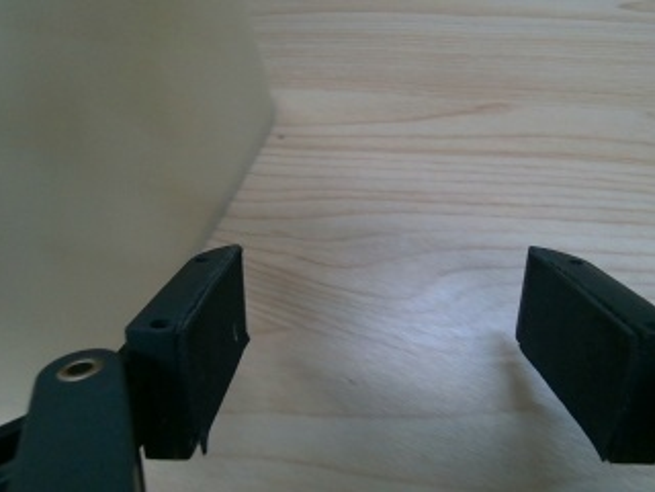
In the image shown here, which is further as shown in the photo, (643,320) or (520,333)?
(520,333)

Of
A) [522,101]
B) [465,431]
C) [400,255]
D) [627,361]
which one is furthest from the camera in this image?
[522,101]

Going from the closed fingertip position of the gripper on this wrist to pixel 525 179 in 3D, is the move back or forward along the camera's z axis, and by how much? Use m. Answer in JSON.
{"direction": "forward", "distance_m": 0.026}

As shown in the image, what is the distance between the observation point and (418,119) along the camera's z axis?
0.522 feet

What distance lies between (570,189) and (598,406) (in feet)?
0.274

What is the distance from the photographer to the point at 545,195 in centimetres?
13.4

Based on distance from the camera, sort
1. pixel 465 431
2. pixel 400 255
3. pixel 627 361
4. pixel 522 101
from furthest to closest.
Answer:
pixel 522 101 → pixel 400 255 → pixel 465 431 → pixel 627 361

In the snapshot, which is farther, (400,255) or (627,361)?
(400,255)

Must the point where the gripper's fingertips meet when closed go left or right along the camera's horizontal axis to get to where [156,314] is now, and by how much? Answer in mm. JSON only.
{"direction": "left", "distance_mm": 39}

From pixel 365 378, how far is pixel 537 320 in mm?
46

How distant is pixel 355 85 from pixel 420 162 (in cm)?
4.9

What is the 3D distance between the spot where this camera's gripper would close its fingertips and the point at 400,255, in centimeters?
2.1

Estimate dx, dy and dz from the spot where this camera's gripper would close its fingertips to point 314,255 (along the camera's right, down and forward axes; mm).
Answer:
(-17, -4, 24)

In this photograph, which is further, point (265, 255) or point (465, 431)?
point (265, 255)

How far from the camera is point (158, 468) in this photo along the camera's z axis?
0.107 metres

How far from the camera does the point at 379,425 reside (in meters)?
0.108

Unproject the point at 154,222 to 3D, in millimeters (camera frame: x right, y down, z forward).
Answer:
(-41, -6, 106)

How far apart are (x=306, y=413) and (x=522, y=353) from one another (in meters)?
0.057

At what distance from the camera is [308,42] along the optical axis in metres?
0.195

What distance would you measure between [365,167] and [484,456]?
0.308 feet

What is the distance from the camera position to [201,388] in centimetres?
7.1

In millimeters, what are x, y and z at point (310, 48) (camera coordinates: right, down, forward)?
(-7, -86, 193)

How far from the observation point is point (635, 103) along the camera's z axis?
0.480ft

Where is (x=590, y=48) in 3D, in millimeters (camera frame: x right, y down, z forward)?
(100, -75, 164)

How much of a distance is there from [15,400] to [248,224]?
0.076 m

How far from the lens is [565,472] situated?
3.77 inches

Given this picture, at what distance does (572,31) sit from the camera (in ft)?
0.561
